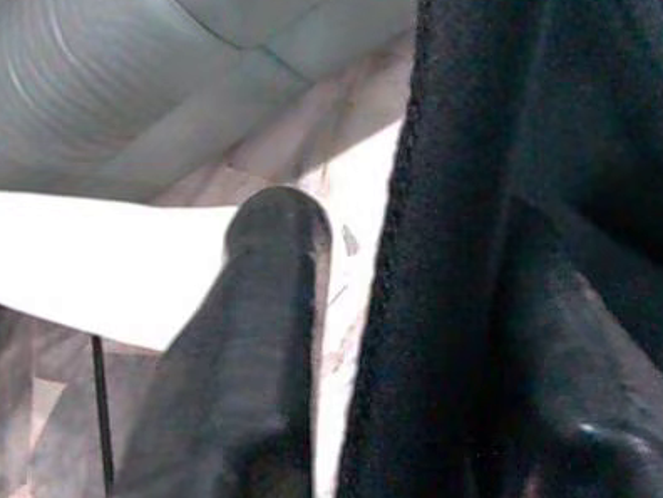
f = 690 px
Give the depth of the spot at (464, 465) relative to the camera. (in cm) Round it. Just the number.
7
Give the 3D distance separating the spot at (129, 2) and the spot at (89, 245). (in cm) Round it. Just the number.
32
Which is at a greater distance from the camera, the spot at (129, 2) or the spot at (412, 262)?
spot at (129, 2)
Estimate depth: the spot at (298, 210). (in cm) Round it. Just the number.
9
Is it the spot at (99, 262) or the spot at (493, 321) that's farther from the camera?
spot at (99, 262)
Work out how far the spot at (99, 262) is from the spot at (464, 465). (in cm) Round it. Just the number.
62
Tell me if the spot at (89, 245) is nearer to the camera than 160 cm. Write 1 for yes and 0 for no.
1
